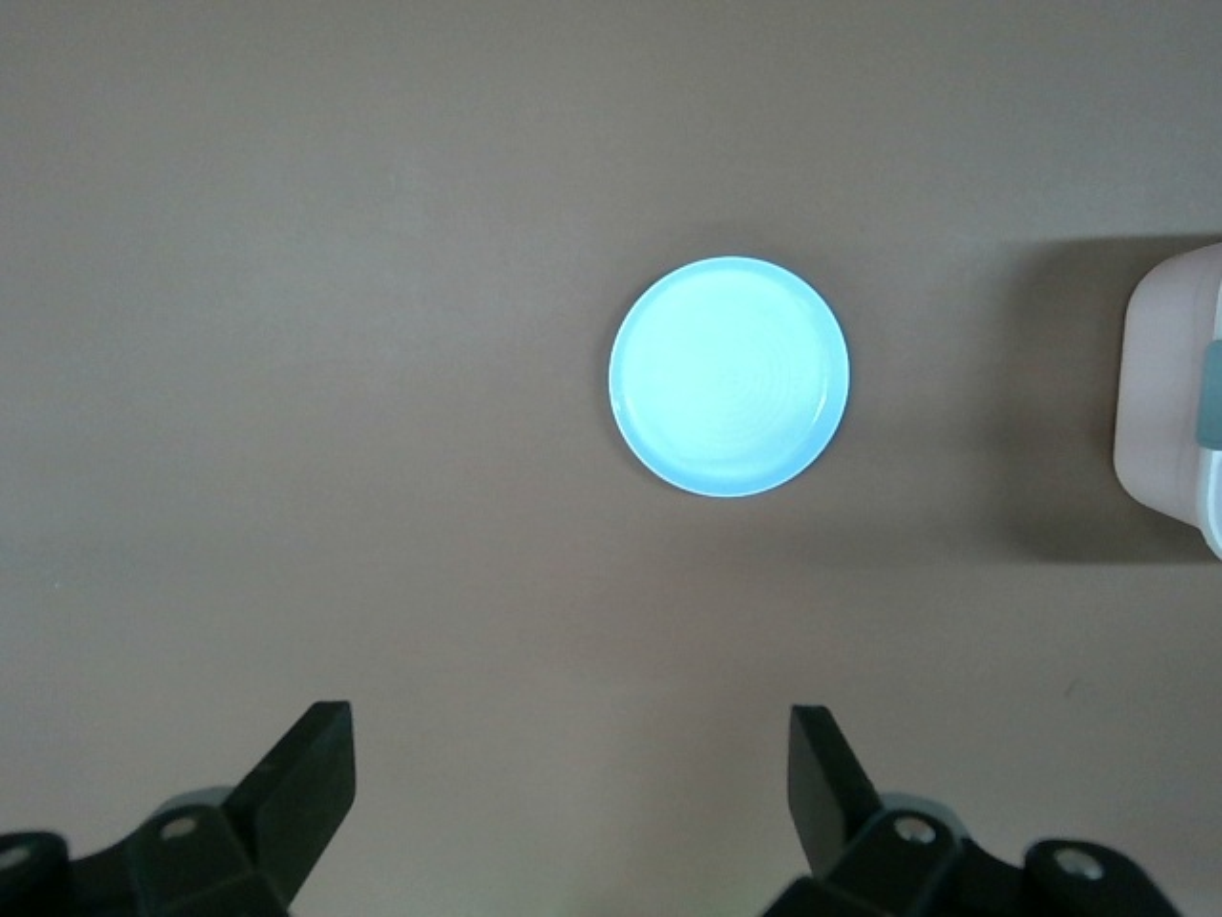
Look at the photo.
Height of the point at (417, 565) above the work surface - 0.0 cm
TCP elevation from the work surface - 44.6 cm
